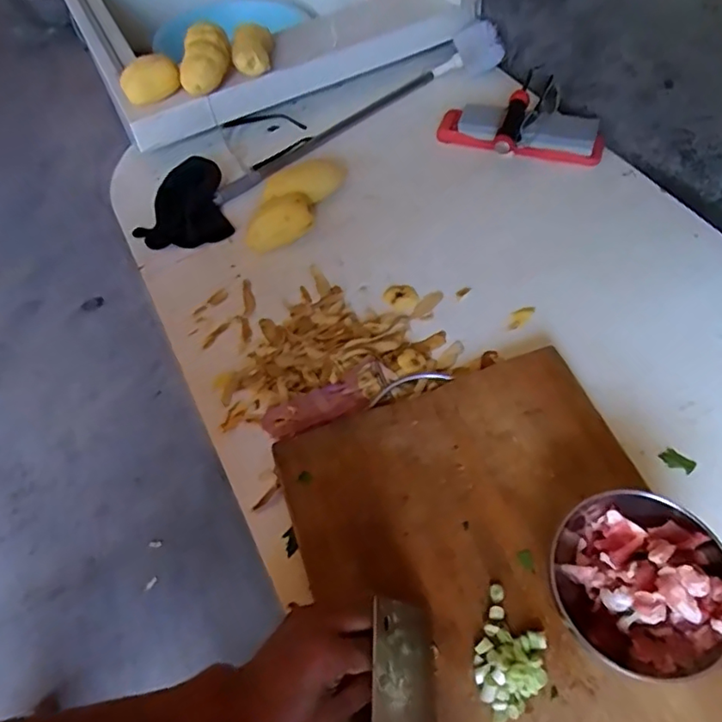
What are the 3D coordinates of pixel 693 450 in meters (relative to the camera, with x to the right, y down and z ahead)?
(0.343, 0.093, 0.577)

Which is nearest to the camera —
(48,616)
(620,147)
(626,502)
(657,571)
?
(657,571)

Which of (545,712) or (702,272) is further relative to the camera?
(702,272)

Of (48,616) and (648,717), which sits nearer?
(648,717)

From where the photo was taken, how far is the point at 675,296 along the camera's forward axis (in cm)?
69.4

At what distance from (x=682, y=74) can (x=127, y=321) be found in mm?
1609

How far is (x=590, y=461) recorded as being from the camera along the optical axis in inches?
21.73

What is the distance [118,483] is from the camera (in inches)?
59.86

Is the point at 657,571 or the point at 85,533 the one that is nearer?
the point at 657,571

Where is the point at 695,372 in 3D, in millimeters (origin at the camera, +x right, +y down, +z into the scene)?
(378, 13, 630)

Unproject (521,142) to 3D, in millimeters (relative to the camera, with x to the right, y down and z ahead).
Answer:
(236, -322, 822)

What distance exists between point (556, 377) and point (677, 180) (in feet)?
1.262

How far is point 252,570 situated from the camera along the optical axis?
1369mm

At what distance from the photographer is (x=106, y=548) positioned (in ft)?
4.687

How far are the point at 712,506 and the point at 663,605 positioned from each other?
0.554ft

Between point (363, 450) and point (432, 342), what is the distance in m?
0.171

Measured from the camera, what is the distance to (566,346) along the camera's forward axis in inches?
25.95

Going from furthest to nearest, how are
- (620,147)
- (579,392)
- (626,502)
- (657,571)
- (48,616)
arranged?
1. (48,616)
2. (620,147)
3. (579,392)
4. (626,502)
5. (657,571)

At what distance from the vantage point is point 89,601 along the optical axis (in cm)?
133.8

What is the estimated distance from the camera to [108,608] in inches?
52.32

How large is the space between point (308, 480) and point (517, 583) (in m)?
0.218

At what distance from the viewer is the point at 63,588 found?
4.463ft

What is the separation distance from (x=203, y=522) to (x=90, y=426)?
500 mm
